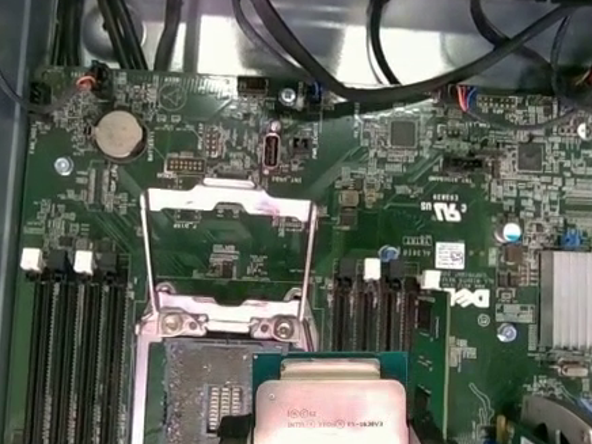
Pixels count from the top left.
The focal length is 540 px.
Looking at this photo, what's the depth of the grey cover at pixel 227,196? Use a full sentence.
The distance from the camera to the grey cover at pixel 227,196 is 9.1 inches.

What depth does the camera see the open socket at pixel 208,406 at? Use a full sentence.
The estimated depth of the open socket at pixel 208,406 from the camera is 8.8 inches.

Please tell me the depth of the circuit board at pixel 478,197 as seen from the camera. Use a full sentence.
The z-distance from the camera to the circuit board at pixel 478,197 is 9.4 inches.

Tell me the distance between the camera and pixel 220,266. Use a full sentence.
The camera sees pixel 220,266 at a depth of 9.1 inches.

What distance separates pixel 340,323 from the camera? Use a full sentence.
From the look of it, pixel 340,323 is 9.0 inches from the camera.

